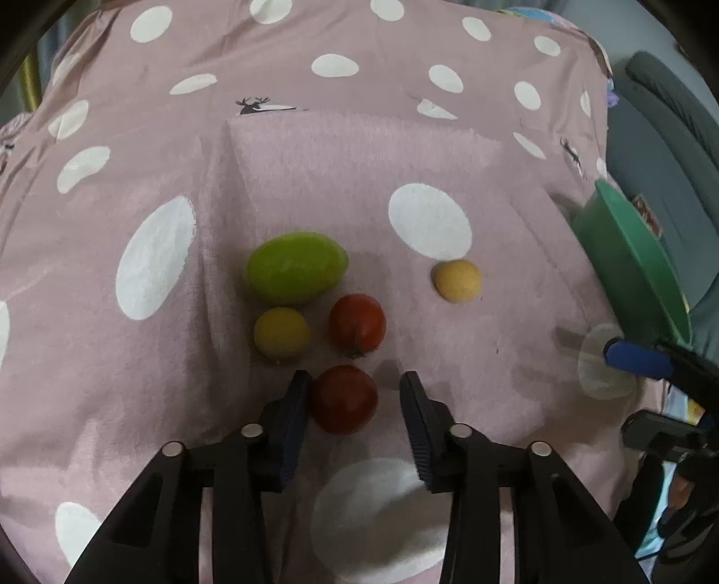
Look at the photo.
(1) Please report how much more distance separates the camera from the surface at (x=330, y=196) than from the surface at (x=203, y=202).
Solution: Around 6 centimeters, I think.
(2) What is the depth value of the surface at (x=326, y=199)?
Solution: Approximately 17 centimeters.
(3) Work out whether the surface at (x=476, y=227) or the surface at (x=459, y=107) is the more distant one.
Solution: The surface at (x=459, y=107) sits farther back.
